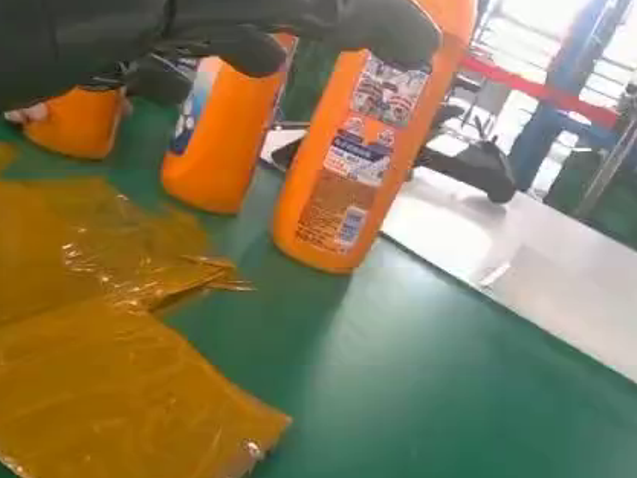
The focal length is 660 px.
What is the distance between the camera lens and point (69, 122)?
1.709ft

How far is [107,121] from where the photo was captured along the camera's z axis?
0.541m

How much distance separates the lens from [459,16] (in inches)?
17.79

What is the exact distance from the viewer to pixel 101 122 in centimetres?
53.7

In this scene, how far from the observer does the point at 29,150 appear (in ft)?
1.708
